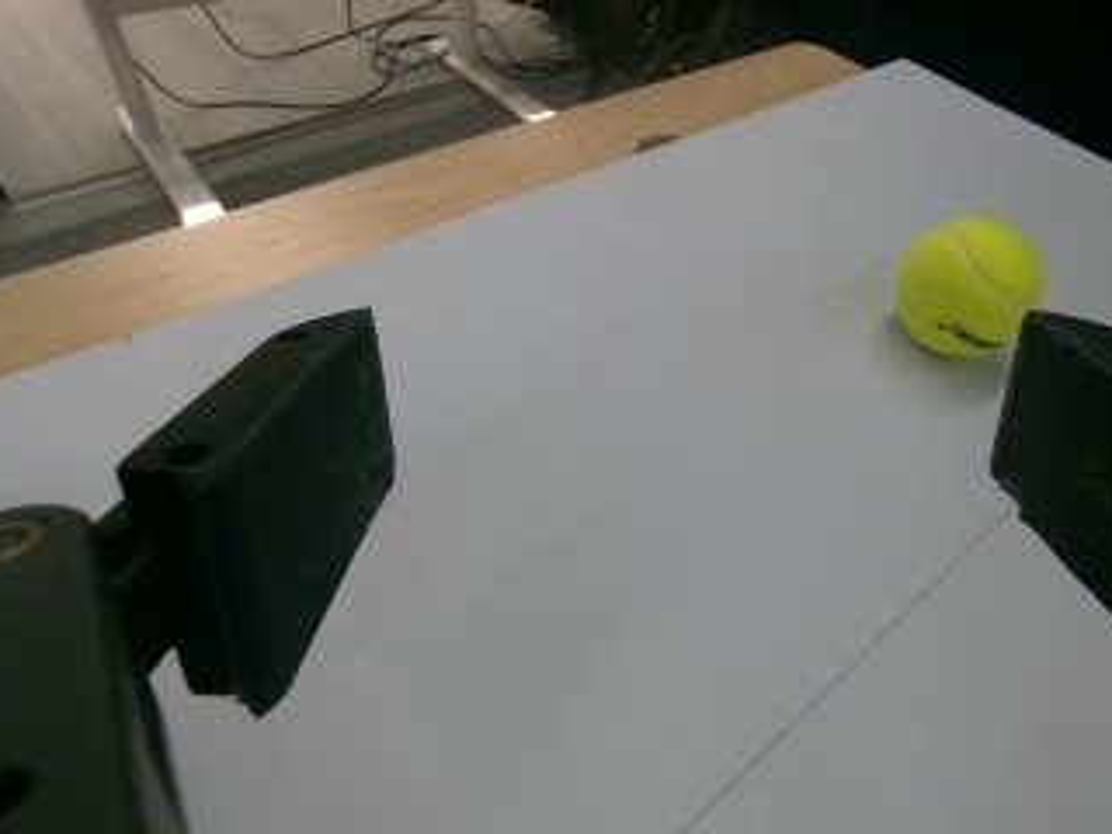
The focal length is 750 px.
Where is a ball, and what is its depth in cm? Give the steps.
Pixel: (967, 283)
Edges: (967, 217), (967, 356)
Size in the image = 356 - 217 = 139 px
Real size ≈ 6.3 cm
Distance = focal length · real size / size in the image = 750 · 6.3 / 139 = 34.0 cm
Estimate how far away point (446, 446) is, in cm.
30.4
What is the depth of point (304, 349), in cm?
8.6
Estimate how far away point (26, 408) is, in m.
0.297
